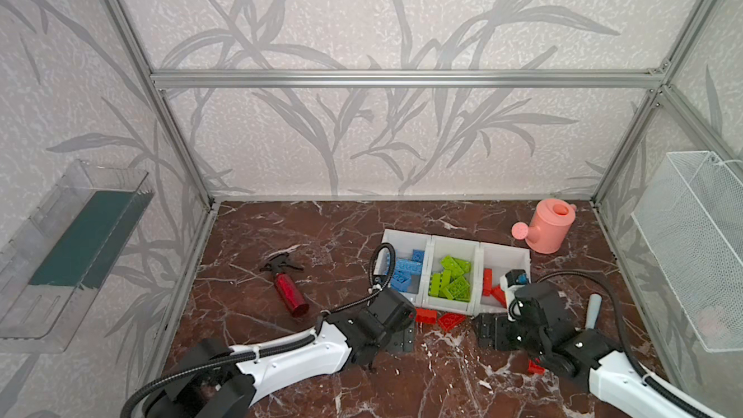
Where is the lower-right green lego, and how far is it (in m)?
(446, 291), 0.968 m
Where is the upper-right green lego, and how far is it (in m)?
(449, 263), 1.058 m
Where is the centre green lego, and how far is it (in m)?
(459, 289), 0.982 m
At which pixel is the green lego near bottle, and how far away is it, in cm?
(435, 279), 101.3 cm
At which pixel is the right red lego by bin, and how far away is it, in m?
(447, 322), 0.953 m
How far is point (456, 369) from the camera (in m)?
0.90
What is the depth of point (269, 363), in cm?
49.4
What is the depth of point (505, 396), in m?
0.87
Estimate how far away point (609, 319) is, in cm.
98.2
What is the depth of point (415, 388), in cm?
87.8
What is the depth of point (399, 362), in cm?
91.6
